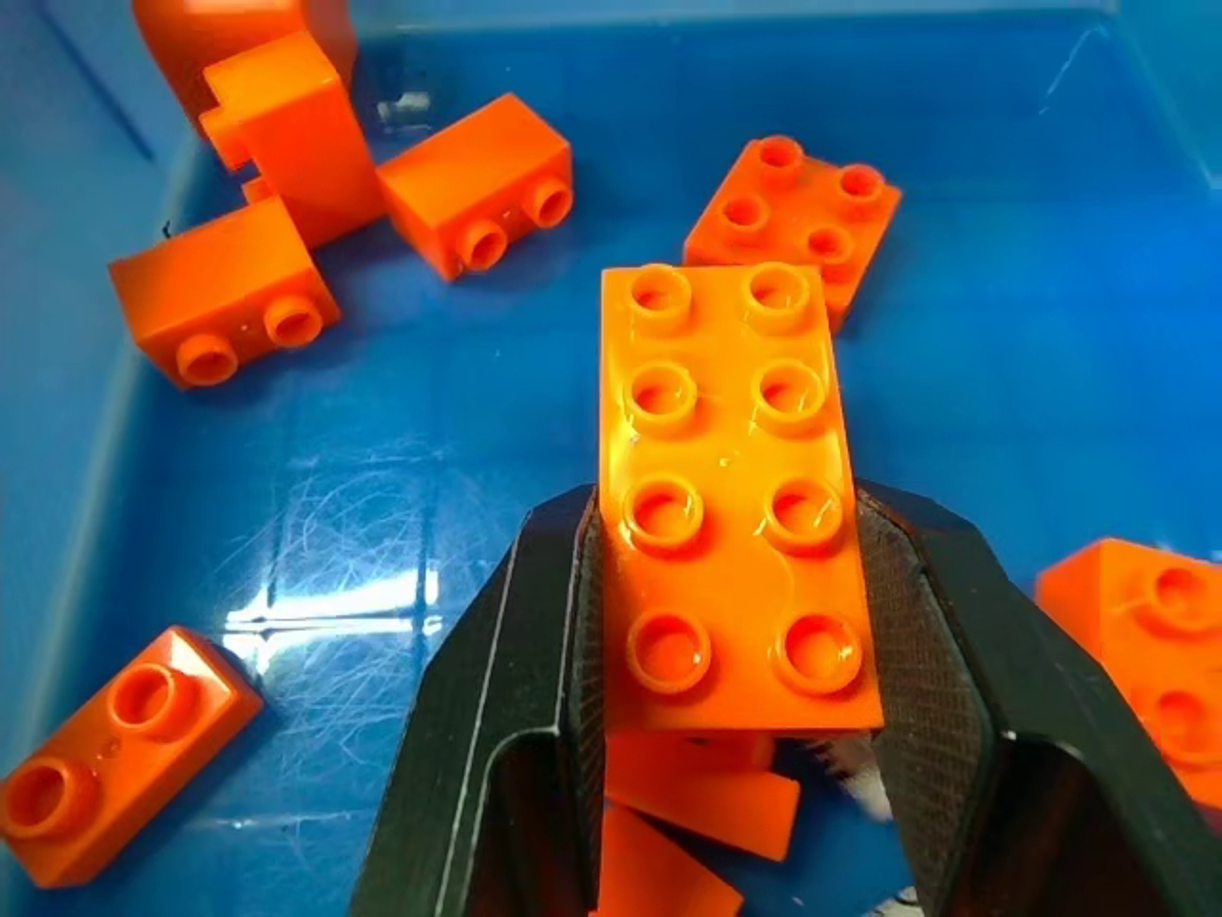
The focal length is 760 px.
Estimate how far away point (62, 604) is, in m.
0.12
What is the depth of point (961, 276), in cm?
15.5
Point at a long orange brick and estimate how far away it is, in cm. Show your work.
Pixel: (736, 505)
Edges: (598, 506), (854, 492)
Size in the image = √((854 - 598)² + (506 - 492)²) = 256 px
True size ≈ 3.2 cm
Depth = focal length · true size / size in the image = 760 · 3.2 / 256 = 9.5 cm
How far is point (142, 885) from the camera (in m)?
0.10
